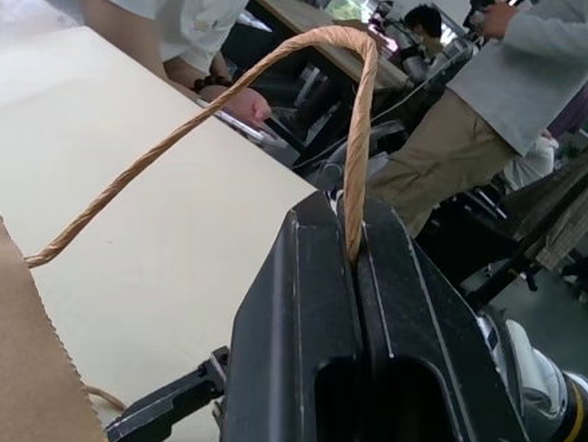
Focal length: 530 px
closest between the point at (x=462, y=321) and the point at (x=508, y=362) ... The point at (x=462, y=321).
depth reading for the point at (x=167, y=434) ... 0.21 m.
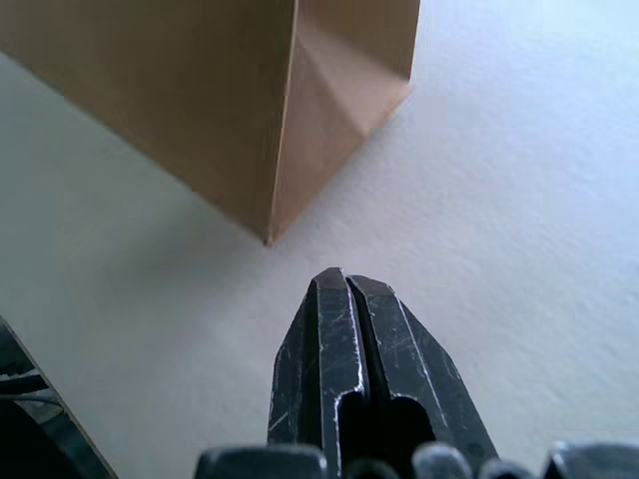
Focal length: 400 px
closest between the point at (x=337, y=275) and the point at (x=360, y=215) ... The point at (x=337, y=275).
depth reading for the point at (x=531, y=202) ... 0.15 m.
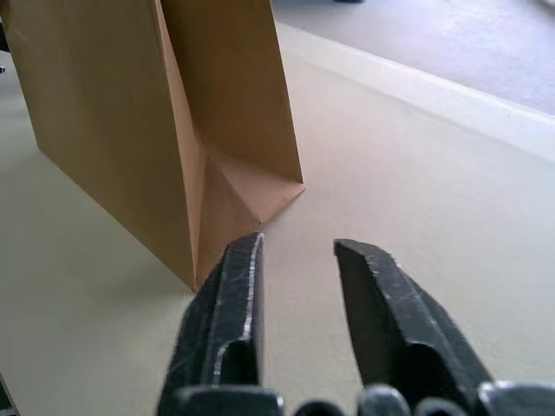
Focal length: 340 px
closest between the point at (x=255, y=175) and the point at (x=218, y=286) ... The point at (x=218, y=286).
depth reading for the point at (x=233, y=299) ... 0.07 m.
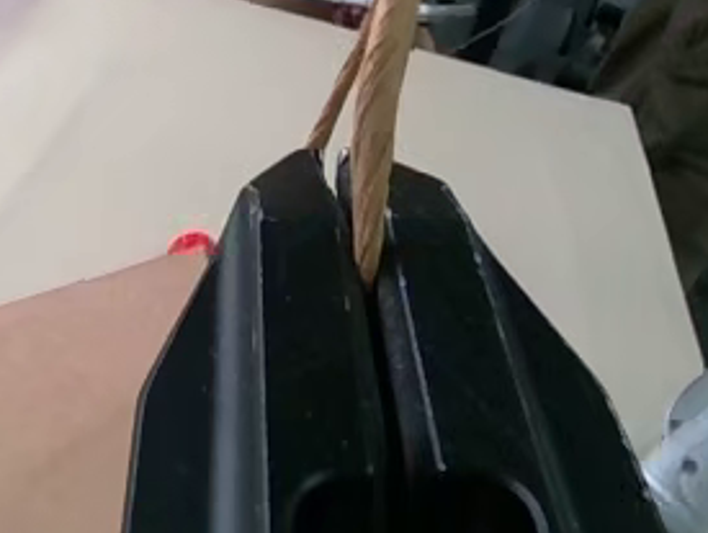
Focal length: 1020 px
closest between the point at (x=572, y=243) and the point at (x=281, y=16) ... The point at (x=572, y=243).
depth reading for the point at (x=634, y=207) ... 0.54 m.
